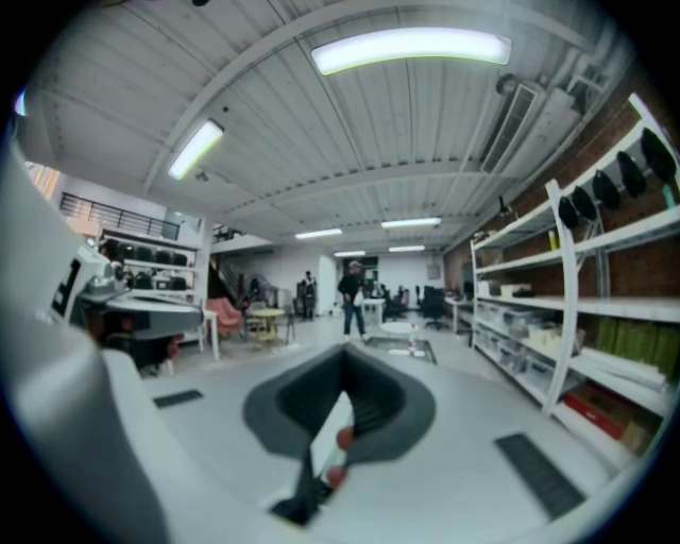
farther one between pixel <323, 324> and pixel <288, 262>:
pixel <288, 262>
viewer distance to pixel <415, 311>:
6.10 m
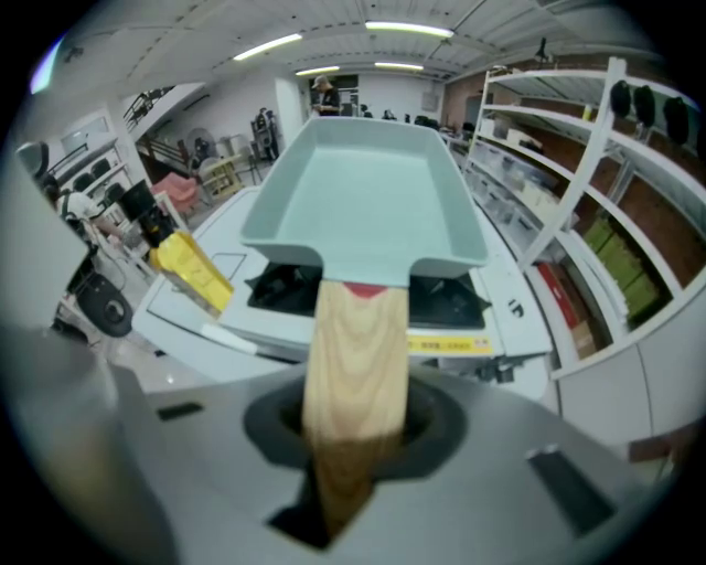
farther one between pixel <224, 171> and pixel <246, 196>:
pixel <224, 171>
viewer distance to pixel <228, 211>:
0.43 m
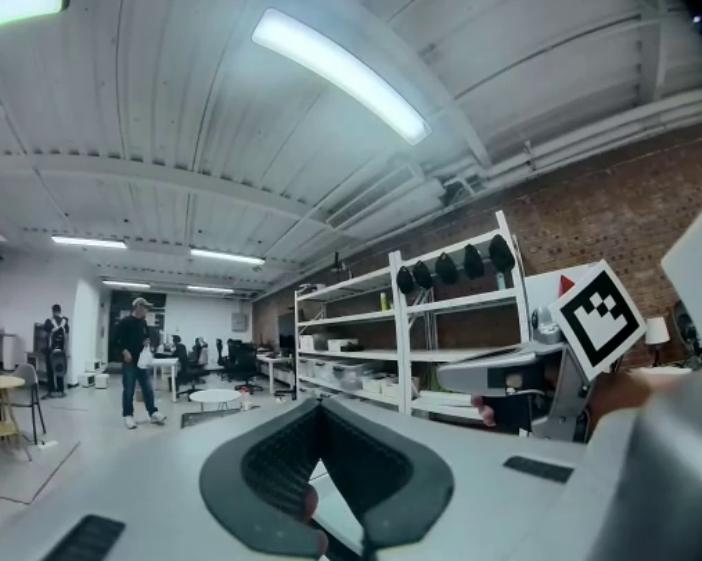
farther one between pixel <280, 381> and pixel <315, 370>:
pixel <280, 381>
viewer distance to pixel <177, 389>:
3.15 m
